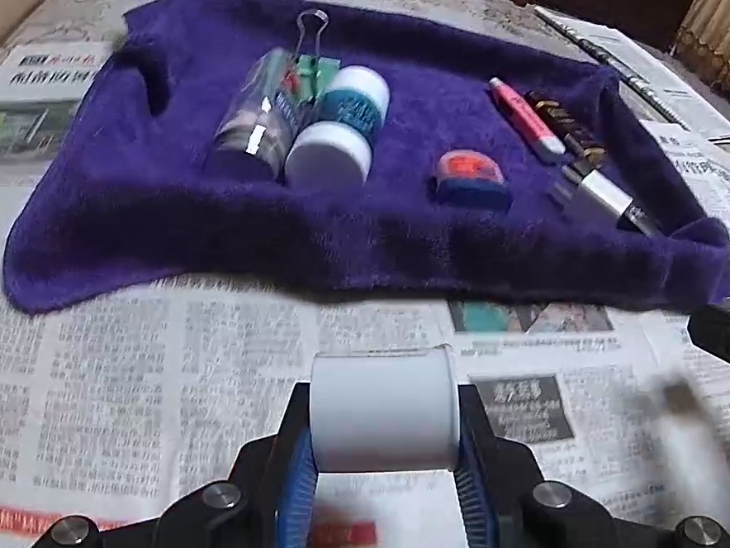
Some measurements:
**Quick check: width of the white tape roll at [381, 410]? [inches]**
1.2 inches

**How far off is the pink highlighter from whoever took this picture? [inches]**
12.4 inches

**What's the range from the camera to the purple towel? [inches]**
6.4 inches

**What distance is the white tape roll at [381, 410] from the camera at? [inches]**
4.1 inches

